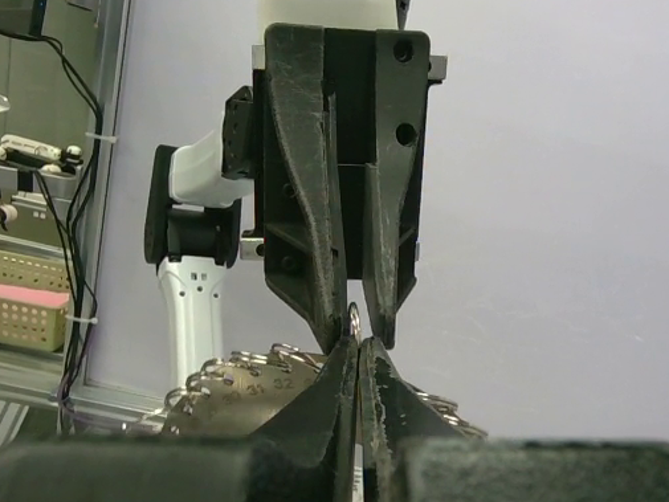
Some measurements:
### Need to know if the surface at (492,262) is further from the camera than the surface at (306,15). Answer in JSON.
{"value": true}

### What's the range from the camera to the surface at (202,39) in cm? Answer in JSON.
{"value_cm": 70}

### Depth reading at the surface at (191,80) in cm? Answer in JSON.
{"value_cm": 71}

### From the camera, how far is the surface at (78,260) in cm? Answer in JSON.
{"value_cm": 74}

